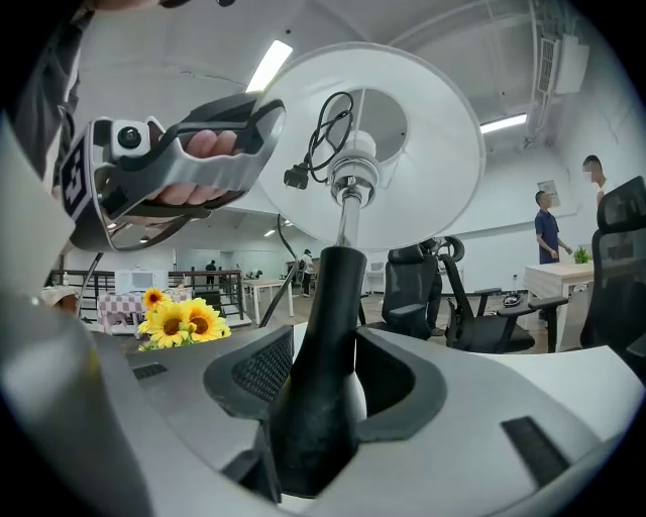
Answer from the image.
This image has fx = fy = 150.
Let me know the depth of the surface at 277,117. (in m) Format: JSON
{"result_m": 0.10}

Depth reading at the surface at 241,316, in m? Format: JSON
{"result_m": 2.55}

Of the surface at 414,252 and the surface at 464,225, which lies nearer to the camera? Format: JSON
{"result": "surface at 414,252"}

How far back from the lens is the surface at 266,223, in m? Format: JSON
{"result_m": 5.68}

Range to the surface at 432,252, in m? Format: JSON
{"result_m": 0.97}

depth of the surface at 461,227
(in m) Format: JSON
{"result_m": 2.75}

Distance from the surface at 432,252 to the surface at 414,252, in m? Format: JSON
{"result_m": 0.13}

